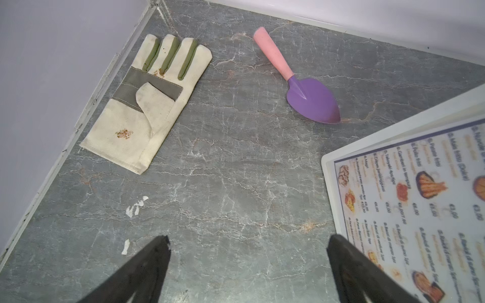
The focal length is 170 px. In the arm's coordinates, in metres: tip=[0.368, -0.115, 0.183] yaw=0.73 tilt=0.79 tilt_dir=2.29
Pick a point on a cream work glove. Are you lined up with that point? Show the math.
Cream work glove: pixel (130, 129)
Spot straight below the gripper: (244, 222)
Gap right in the picture ≈ -0.201 m
Gap up in the picture ≈ 0.145 m
Picture right, in the arm's axes = (cos(yaw), sin(yaw)) = (cos(0.73), sin(0.73)) = (0.745, 0.667)
Picture up, in the arm's axes = (-sin(yaw), cos(yaw)) = (-0.667, 0.745)
Move = gap right × picture right + gap up × picture up = -0.201 × (0.745, 0.667) + 0.145 × (-0.667, 0.745) = (-0.246, -0.026) m
New position = tip + move = (0.368, -0.115) + (-0.246, -0.026) = (0.122, -0.141) m
Length of the move = √((-0.246)² + (-0.026)²) = 0.247 m
Lined up (within 0.02 m)? 0.247 ≥ 0.02, so no
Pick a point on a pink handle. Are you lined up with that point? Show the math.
Pink handle: pixel (261, 37)
Spot straight below the gripper: (244, 222)
Gap right in the picture ≈ 0.035 m
Gap up in the picture ≈ 0.295 m
Picture right, in the arm's axes = (cos(yaw), sin(yaw)) = (cos(0.73), sin(0.73)) = (0.745, 0.667)
Picture up, in the arm's axes = (-sin(yaw), cos(yaw)) = (-0.667, 0.745)
Move = gap right × picture right + gap up × picture up = 0.035 × (0.745, 0.667) + 0.295 × (-0.667, 0.745) = (-0.171, 0.243) m
New position = tip + move = (0.368, -0.115) + (-0.171, 0.243) = (0.197, 0.128) m
Length of the move = √((-0.171)² + 0.243²) = 0.297 m
Lined up (within 0.02 m)? 0.297 ≥ 0.02, so no
